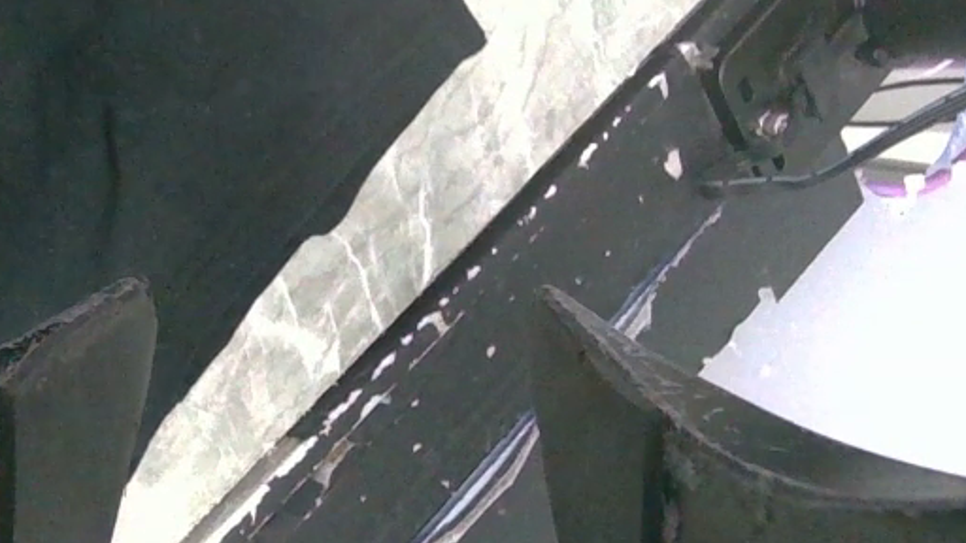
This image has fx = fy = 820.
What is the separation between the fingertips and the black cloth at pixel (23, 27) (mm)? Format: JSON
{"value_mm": 112}
